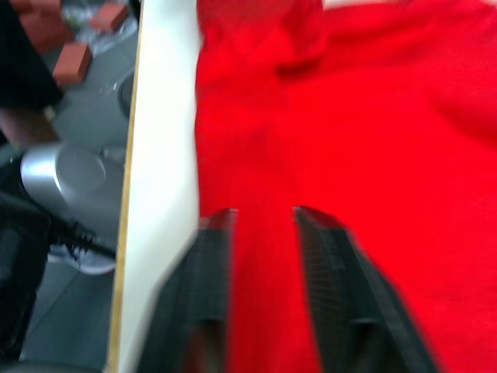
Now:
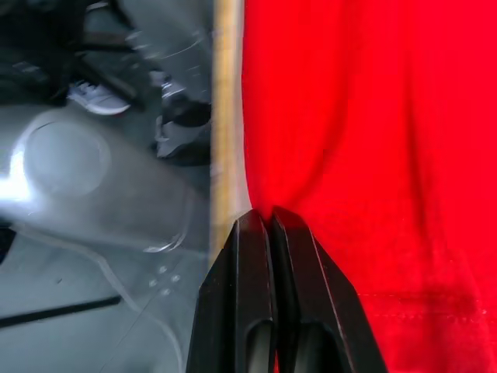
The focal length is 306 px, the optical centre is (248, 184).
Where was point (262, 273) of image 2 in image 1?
on the gripper
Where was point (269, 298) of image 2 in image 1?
on the gripper
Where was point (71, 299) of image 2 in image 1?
out of view
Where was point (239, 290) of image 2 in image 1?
on the gripper
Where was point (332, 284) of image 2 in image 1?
on the gripper
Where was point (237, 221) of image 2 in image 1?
on the gripper
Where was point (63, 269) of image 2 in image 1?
out of view
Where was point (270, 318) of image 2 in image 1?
on the gripper
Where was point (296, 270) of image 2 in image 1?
on the gripper
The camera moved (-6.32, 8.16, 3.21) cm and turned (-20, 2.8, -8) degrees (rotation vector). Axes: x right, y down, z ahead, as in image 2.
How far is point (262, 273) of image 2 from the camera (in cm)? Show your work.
Same point in image 1: it moves with the camera, so can't triangulate
Depth by eye ≈ 6.6 cm
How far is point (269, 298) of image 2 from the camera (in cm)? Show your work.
Same point in image 1: it moves with the camera, so can't triangulate
Depth by eye ≈ 6.1 cm
